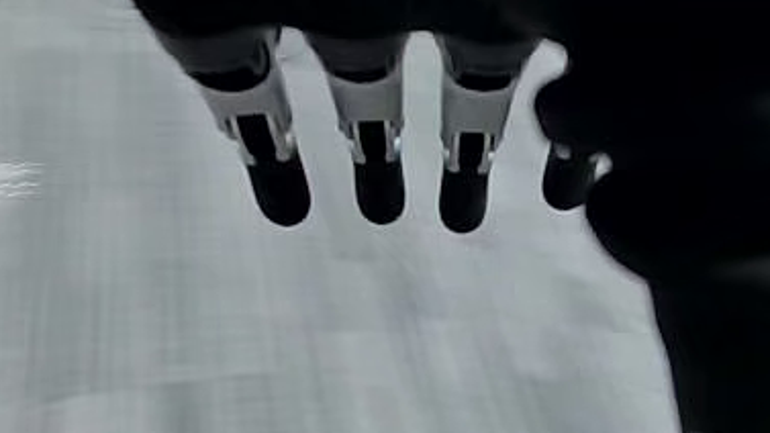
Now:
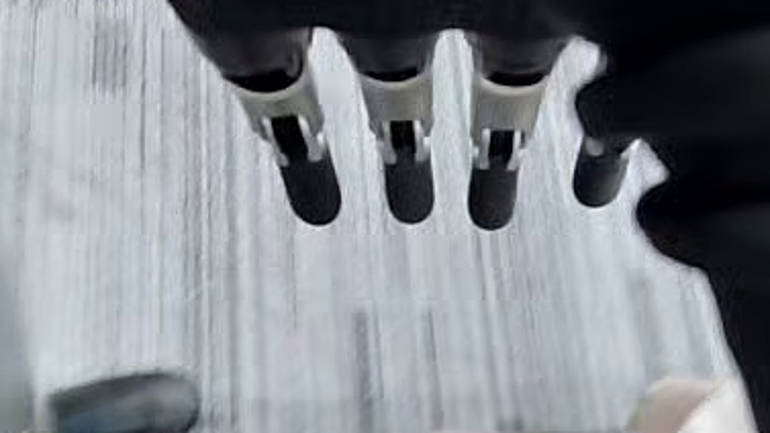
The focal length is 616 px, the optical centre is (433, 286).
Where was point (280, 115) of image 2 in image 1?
on the gripper
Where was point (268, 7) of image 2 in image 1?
on the gripper
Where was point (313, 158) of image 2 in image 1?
on the gripper
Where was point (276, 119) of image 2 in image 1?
on the gripper
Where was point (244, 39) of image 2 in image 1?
on the gripper
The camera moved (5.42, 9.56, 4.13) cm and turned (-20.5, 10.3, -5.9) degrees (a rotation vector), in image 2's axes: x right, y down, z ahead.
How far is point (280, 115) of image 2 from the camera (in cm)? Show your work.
Match in image 1: it moves with the camera, so can't triangulate
Depth: about 13.4 cm
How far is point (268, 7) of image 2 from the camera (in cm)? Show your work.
Match in image 1: it moves with the camera, so can't triangulate
Depth: about 9.2 cm
